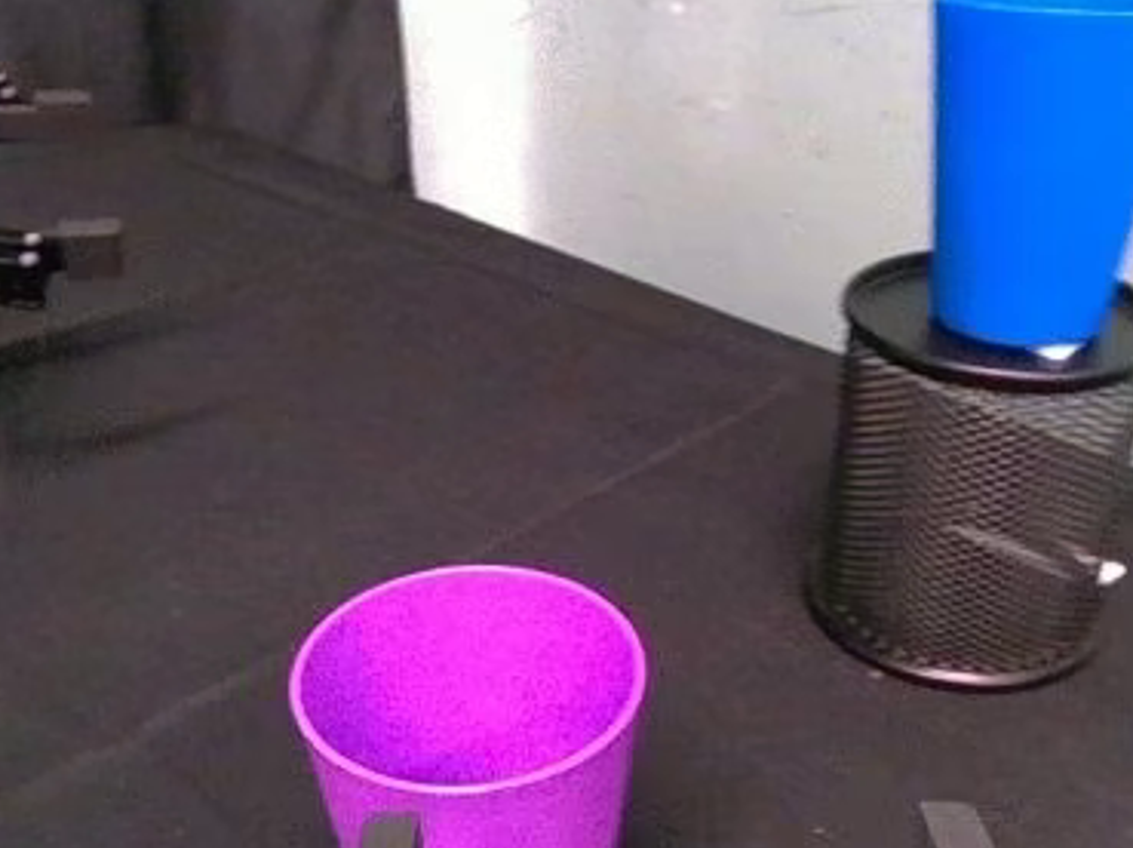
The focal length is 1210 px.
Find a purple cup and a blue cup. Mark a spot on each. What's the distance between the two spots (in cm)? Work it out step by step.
Purple cup: at (471, 698), depth ≈ 26.0 cm
Blue cup: at (1063, 72), depth ≈ 26.4 cm
Offset across the image ≈ 18.8 cm
Depth offset = 26.4 - 26.0 = 0.4 cm
Total distance = sqrt(offset across the image^2 + depth offset^2) = sqrt(18.8^2 + 0.4^2) = 18.8 cm
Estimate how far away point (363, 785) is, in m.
0.19
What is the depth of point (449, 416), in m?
0.48
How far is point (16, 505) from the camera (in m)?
0.42
